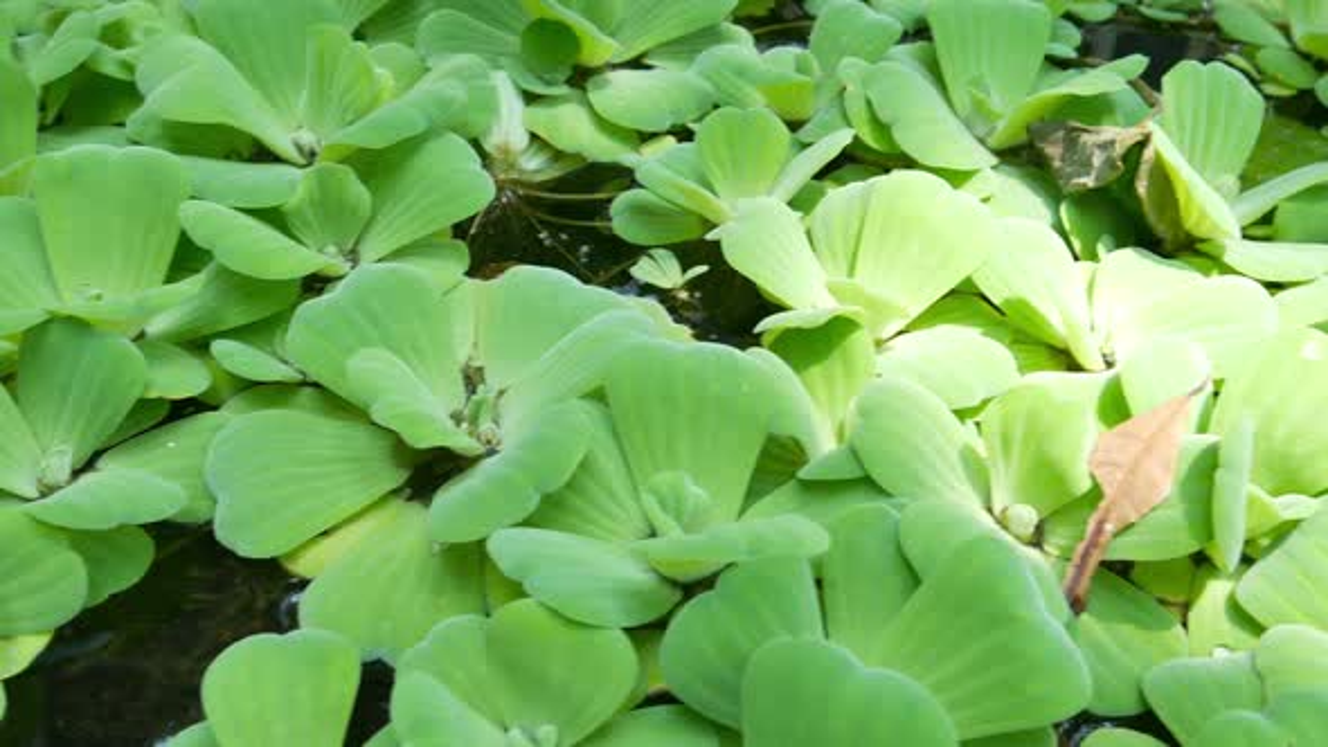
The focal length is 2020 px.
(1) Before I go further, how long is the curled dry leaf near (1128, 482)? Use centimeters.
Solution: 8.0 cm end to end.
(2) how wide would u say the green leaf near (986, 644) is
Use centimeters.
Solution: The green leaf near (986, 644): about 5.5 cm.
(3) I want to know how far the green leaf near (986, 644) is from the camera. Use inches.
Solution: Depth: 22.3 in.
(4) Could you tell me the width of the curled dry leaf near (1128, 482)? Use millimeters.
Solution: Somewhere near 26 mm.
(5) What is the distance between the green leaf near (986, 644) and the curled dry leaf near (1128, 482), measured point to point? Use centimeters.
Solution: Best guess: 9.1 cm.
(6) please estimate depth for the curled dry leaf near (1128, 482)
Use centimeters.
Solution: 62.6 cm, roughly.
